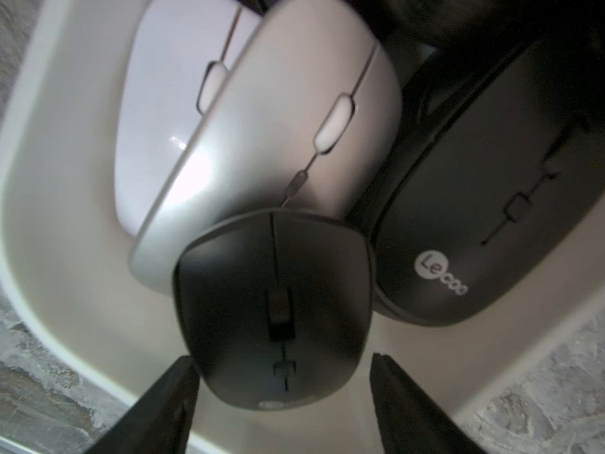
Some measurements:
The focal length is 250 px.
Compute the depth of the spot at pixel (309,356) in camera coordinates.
78 mm

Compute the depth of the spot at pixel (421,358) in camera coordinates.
110 mm

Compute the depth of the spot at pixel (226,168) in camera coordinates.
67 mm

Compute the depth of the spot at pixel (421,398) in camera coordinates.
72 mm

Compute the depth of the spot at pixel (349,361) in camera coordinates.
83 mm

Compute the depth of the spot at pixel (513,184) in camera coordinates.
76 mm

